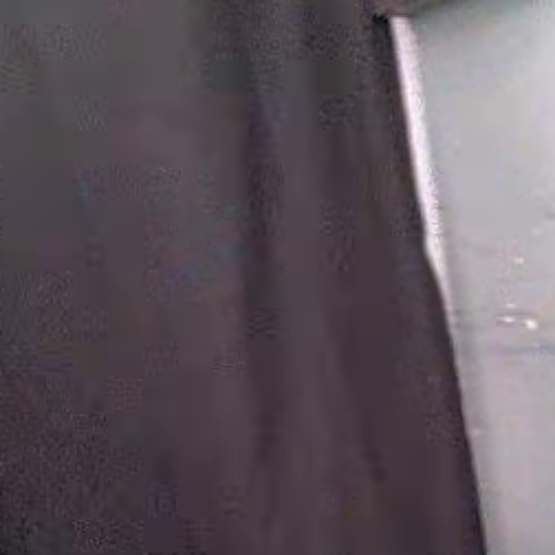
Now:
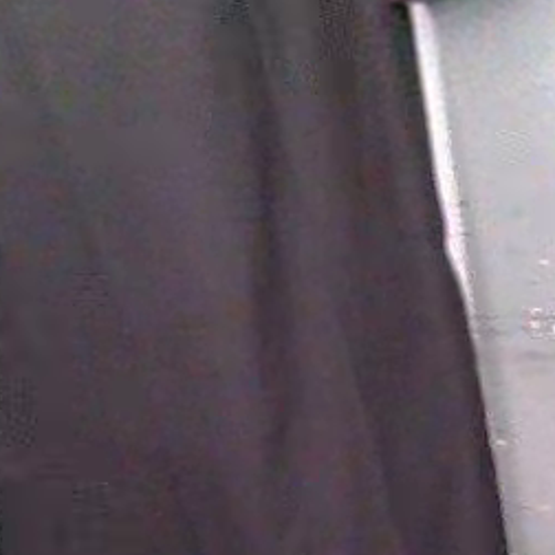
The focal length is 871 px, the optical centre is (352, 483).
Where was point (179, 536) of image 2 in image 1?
[171, 522]
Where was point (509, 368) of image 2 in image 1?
[484, 361]
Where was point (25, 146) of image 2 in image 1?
[25, 148]
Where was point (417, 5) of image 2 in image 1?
[399, 19]
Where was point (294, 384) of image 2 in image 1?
[280, 376]
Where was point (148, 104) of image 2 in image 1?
[143, 108]
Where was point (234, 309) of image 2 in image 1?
[224, 304]
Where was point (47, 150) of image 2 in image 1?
[46, 152]
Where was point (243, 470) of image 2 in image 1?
[232, 458]
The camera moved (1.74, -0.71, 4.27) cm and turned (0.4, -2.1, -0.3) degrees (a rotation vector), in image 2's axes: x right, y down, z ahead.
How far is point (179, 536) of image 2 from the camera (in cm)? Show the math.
In image 1: (171, 522)
Lens distortion: small
Corrected for the turn = (171, 522) rotated by (-0.4, 2.1, 0.3) degrees = (204, 527)
Parallax in x = 204 − 179 = 25 px
Pixels from centre = 204 − 352 = -148 px
Depth = (focal length × move right − pixels from centre × move ahead) / parallax = (871 × 1.74 − (-148) × 4.27) / 25 = (1515.54 − (-631.96)) / 25 = 2147.5 / 25 = 85.9 cm
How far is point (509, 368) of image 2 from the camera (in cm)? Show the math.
In image 1: (484, 361)
Lens distortion: small
Corrected for the turn = (484, 361) rotated by (-0.4, 2.1, 0.3) degrees = (517, 367)
Parallax in x = 517 − 509 = 8 px, too small to triangulate
Depth ≈ 83.1 cm
